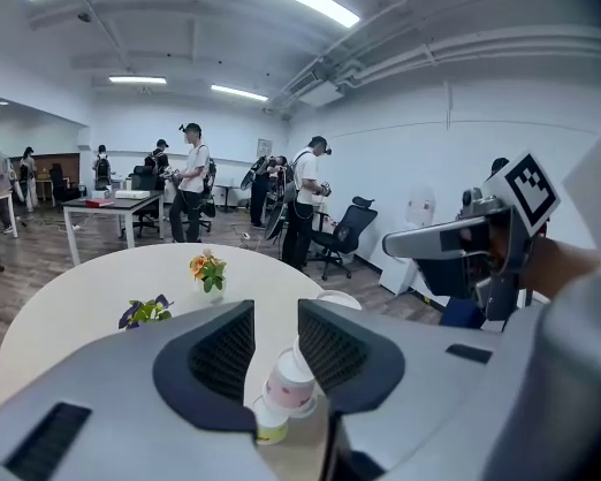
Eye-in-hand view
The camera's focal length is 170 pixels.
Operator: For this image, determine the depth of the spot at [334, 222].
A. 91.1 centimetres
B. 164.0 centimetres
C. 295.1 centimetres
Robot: C
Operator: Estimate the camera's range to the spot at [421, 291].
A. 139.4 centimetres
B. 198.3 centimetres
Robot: B
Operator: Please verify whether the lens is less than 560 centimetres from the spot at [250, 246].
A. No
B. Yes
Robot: B
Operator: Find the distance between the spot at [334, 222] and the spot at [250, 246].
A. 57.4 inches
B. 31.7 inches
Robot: A
